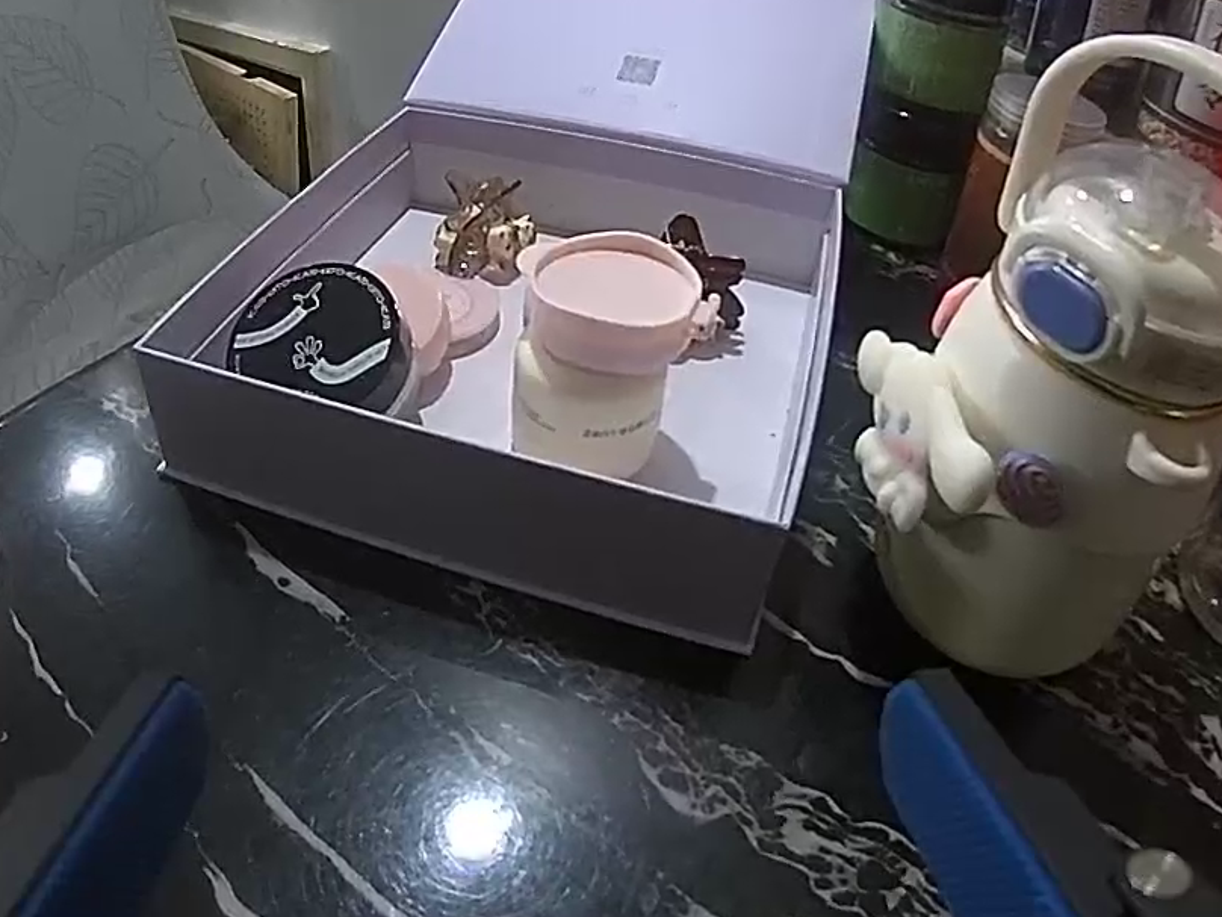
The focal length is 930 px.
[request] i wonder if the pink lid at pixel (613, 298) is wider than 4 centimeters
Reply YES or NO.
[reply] YES
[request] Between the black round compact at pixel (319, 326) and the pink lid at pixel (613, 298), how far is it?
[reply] 10.4 centimeters
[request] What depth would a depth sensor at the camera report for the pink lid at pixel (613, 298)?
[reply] 30.4 centimeters
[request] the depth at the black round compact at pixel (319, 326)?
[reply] 32.3 centimeters
